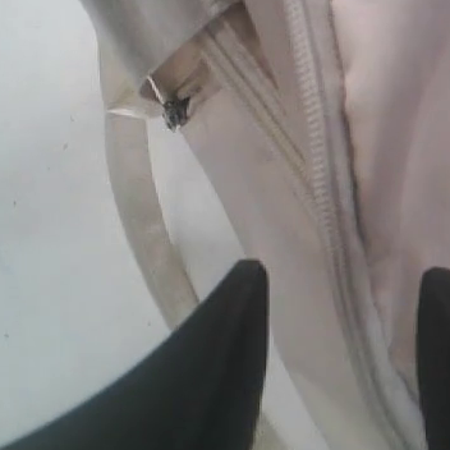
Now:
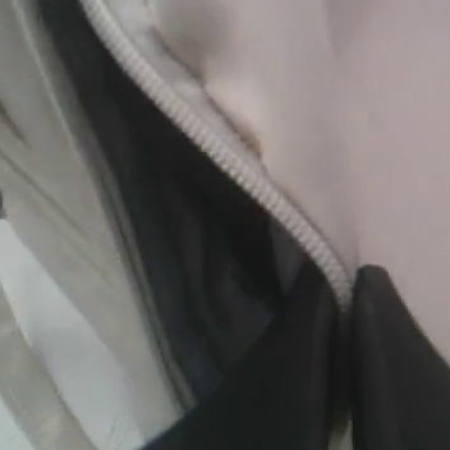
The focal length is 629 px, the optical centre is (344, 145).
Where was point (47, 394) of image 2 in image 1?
[183, 290]
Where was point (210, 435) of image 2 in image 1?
on the gripper
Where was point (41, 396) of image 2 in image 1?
[178, 292]
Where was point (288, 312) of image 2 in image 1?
on the gripper
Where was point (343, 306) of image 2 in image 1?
on the gripper
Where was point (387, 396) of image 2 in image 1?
on the gripper
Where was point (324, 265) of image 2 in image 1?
moved
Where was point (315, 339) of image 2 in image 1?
on the gripper
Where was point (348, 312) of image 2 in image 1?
on the gripper
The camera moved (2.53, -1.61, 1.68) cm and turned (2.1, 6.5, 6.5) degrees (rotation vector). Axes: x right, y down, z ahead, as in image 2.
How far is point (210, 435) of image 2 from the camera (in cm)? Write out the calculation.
Same point in image 1: it moves with the camera, so can't triangulate
Depth by eye ≈ 6.5 cm
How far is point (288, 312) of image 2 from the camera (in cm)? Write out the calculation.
Same point in image 1: it moves with the camera, so can't triangulate
Depth by eye ≈ 9.5 cm
